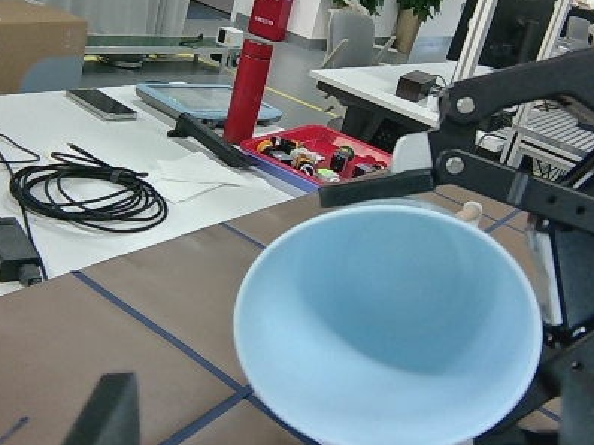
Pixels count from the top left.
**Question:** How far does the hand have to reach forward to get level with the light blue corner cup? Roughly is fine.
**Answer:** 7 centimeters

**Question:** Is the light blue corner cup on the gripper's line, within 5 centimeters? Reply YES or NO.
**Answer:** YES

